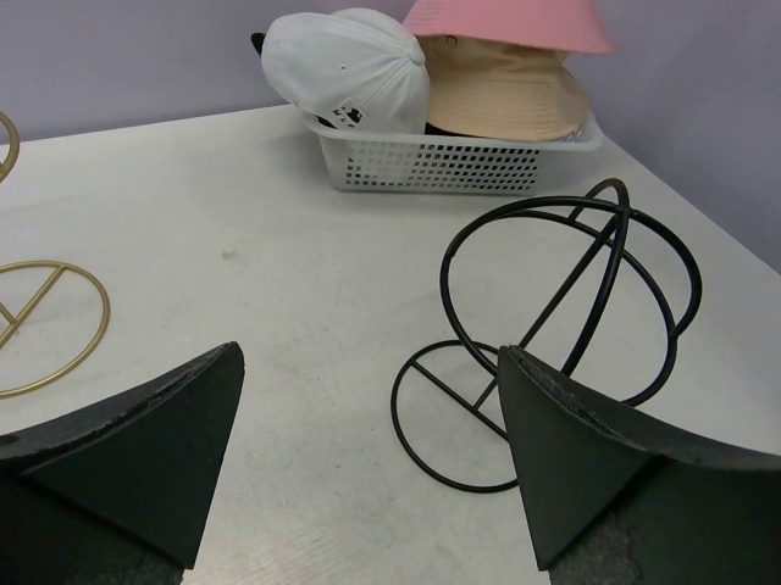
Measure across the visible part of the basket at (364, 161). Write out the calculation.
Real span ≈ 28.6 cm
Edges: (323, 154), (571, 154)
Span in pixels = 571 - 323 = 248 px
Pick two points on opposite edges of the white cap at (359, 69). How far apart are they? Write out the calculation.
Real span ≈ 16.3 cm
Edges: (262, 65), (425, 72)
Span in pixels = sqrt((425 - 262)^2 + (72 - 65)^2) = 163 px
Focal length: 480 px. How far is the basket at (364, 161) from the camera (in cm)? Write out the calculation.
Distance = focal length * real span / span in pixels = 480 * 28.6 / 248 = 55.4 cm
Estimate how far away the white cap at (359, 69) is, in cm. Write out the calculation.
Distance = focal length * real span / span in pixels = 480 * 16.3 / 163 = 48.0 cm
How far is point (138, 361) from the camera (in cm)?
41.1
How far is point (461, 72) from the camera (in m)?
0.52
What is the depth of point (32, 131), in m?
0.57
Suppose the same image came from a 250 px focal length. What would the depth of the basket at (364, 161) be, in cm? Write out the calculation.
Distance = focal length * real span / span in pixels = 250 * 28.6 / 248 = 28.8 cm
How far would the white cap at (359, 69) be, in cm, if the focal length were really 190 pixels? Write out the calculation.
Distance = focal length * real span / span in pixels = 190 * 16.3 / 163 = 19.0 cm
